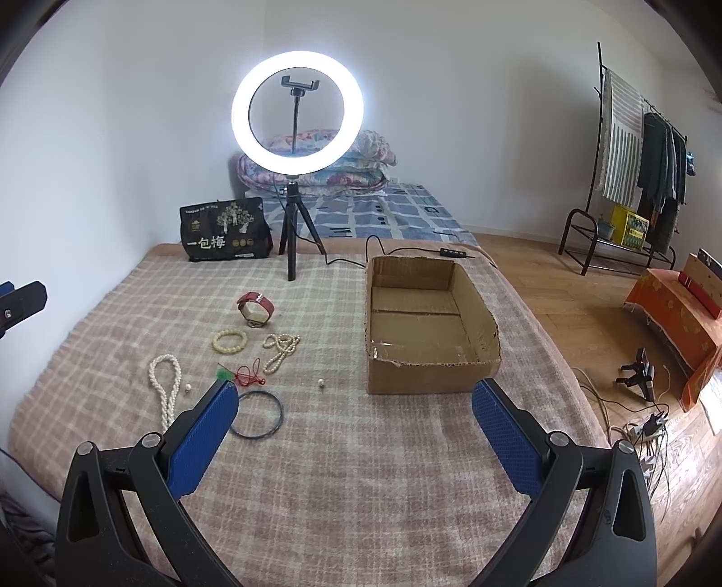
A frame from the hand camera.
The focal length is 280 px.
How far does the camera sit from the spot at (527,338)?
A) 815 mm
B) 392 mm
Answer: B
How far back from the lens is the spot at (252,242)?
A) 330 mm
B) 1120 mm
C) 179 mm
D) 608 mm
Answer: D
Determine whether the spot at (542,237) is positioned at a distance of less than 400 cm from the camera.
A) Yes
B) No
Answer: A
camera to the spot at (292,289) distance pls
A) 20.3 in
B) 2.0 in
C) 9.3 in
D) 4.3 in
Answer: A
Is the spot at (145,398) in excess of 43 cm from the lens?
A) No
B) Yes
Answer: A
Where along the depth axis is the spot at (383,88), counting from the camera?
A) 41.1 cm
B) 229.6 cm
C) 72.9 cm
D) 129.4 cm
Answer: D
